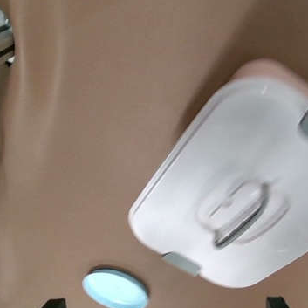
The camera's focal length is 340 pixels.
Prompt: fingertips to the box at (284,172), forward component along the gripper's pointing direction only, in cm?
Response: Still 23.3 cm.

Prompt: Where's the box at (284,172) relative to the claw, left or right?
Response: Right, judging by the image.

